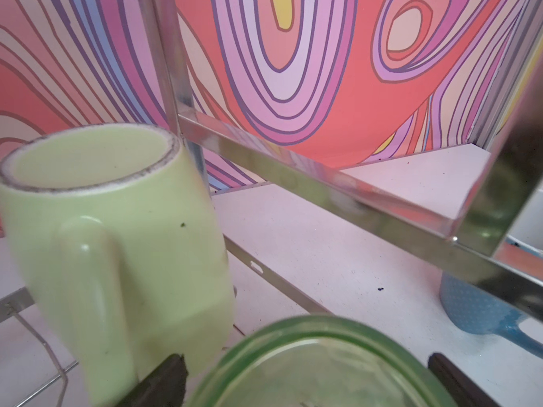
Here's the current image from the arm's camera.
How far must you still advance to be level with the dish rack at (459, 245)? About 0.007 metres
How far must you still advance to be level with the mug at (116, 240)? About 0.013 metres
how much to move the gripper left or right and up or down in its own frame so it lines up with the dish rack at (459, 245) 0.047 metres to the right, 0.045 metres up
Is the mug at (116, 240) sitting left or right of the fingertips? Left
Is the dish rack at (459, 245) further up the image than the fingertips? Yes
